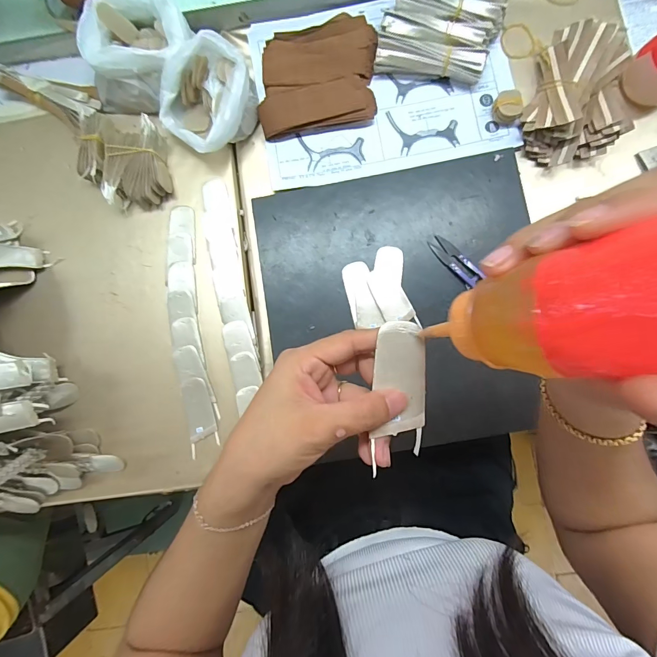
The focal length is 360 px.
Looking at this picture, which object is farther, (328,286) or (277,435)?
(328,286)

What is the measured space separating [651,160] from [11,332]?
77.1cm

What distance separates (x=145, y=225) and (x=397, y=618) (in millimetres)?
449

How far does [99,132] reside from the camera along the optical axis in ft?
1.38

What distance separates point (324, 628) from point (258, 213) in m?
0.37

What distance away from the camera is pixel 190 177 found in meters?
0.44

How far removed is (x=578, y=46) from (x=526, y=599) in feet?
1.72

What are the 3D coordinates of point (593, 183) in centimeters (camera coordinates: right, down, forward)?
(30.9, -16.8, 42.4)

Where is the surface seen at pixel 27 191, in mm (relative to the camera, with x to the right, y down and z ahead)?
(-366, -167, 444)

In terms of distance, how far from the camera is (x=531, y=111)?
412 millimetres

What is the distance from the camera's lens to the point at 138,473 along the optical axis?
41.6cm

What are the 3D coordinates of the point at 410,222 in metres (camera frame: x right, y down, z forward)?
(0.091, -0.117, 0.404)

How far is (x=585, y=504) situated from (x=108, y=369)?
47.8cm

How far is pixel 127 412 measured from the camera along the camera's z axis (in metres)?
0.42

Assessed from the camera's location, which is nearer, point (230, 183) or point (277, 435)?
point (277, 435)

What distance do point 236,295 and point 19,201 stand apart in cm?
29.2

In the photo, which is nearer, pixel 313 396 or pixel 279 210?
pixel 313 396

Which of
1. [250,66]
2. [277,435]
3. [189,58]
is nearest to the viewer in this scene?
[277,435]

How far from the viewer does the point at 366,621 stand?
217mm

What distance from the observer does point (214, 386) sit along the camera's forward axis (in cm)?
41.3

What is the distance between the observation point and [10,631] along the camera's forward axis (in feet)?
1.97

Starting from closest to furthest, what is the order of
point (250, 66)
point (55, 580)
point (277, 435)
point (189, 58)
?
point (277, 435) < point (189, 58) < point (250, 66) < point (55, 580)

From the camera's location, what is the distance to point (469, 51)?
0.41m
